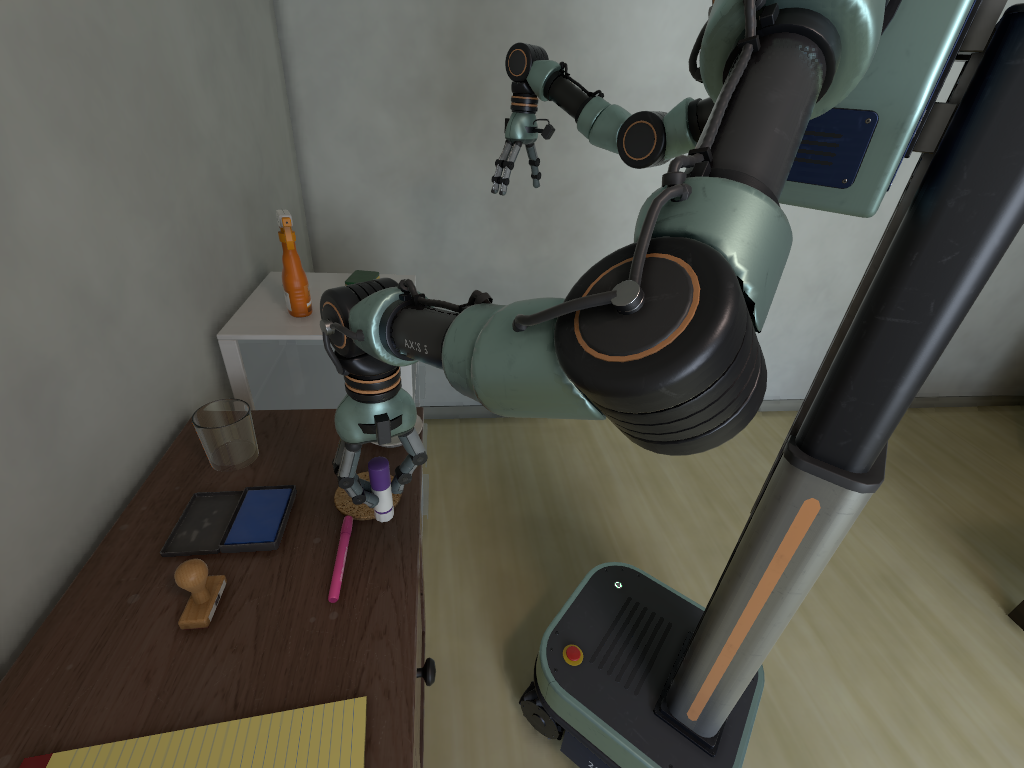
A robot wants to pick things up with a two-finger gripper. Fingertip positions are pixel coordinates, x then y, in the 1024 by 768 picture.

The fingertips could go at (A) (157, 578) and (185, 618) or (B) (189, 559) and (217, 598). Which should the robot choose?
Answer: B

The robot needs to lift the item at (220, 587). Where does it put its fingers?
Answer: [[159, 587], [230, 581]]

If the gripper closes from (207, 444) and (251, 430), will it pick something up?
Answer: No

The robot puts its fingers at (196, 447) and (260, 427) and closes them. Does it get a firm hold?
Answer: Yes

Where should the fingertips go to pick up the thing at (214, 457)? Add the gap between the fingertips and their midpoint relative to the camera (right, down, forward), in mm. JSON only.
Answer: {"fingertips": [[197, 447], [258, 431]], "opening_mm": 83, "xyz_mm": [-438, 86, 733]}

